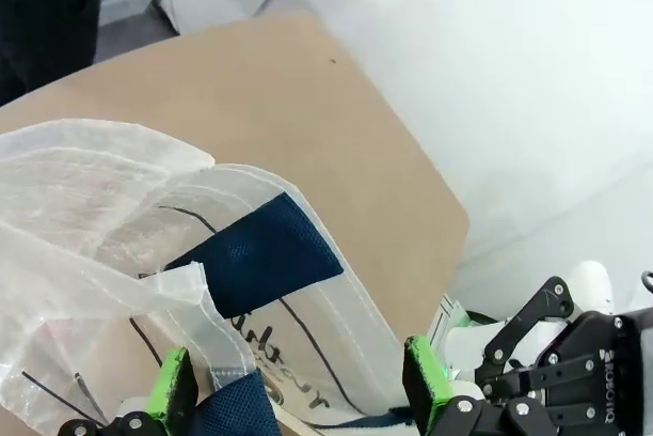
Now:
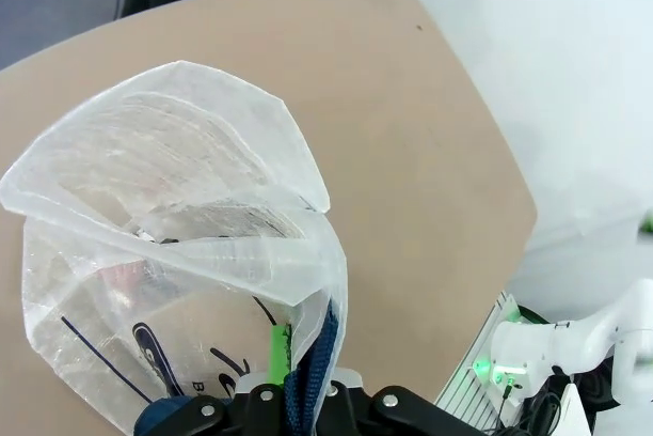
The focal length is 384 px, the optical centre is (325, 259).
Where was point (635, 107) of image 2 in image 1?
[553, 103]
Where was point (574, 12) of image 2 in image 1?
[483, 22]
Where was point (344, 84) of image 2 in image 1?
[264, 125]
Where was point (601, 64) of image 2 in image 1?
[514, 68]
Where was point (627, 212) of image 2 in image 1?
[562, 206]
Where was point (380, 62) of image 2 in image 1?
[296, 99]
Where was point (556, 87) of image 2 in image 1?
[473, 97]
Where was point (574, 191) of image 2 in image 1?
[505, 194]
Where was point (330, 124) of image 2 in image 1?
[254, 163]
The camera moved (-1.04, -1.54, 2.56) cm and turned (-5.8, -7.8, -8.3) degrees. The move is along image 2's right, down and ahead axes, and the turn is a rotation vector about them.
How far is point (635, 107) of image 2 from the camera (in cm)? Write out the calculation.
In image 1: (553, 103)
Lens distortion: too large to triangulate
Depth ~ 83.3 cm
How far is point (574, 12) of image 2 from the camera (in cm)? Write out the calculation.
In image 1: (483, 22)
Lens distortion: too large to triangulate
Depth ~ 80.0 cm
